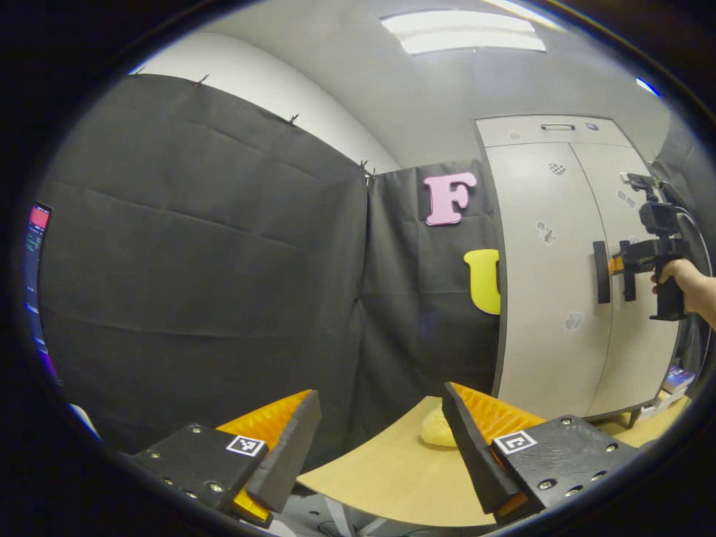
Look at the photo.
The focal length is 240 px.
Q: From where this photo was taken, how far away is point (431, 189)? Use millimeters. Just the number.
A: 1247
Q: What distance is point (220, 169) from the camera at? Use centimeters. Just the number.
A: 64.0
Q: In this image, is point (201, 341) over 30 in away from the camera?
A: Nope.
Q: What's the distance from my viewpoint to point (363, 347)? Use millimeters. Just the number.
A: 1151
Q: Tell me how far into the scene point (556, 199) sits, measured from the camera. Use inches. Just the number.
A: 15.7
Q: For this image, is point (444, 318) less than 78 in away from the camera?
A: Yep.
